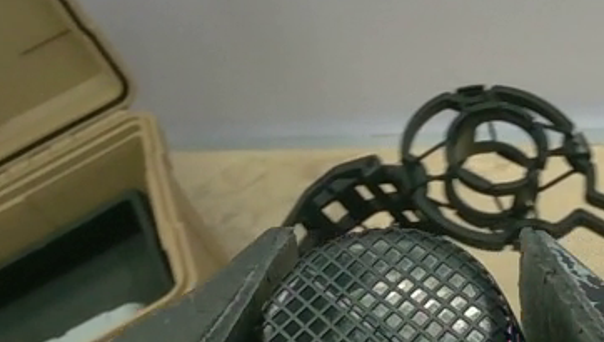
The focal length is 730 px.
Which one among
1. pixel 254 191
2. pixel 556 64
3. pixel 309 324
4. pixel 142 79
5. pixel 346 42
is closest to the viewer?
pixel 309 324

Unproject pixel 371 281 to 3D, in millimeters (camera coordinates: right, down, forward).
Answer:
(11, 16, 109)

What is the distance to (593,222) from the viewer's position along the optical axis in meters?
0.329

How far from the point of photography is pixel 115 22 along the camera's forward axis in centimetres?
80.5

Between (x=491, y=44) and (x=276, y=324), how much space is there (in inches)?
22.38

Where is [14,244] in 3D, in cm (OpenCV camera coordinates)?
(-23.3, 6.0, 64.1)

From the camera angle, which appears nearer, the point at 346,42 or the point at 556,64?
the point at 556,64

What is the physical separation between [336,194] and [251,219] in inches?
14.24

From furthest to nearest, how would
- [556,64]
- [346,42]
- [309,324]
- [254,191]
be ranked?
[254,191], [346,42], [556,64], [309,324]

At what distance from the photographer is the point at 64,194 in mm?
629

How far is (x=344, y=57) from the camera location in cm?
71.5

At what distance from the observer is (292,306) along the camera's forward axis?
0.362ft

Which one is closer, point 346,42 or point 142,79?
point 346,42

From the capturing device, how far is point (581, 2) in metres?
0.565

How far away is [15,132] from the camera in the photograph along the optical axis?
2.105ft

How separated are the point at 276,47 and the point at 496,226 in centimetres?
44.1

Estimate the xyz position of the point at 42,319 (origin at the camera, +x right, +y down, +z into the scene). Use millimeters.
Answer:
(-213, 124, 647)

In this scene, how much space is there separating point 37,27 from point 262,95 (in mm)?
257

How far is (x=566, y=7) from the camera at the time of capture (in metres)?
0.574

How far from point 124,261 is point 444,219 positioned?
0.380 metres

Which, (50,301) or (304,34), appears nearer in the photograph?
(50,301)

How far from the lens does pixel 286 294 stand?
0.112 m

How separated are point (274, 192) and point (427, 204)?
0.415 meters
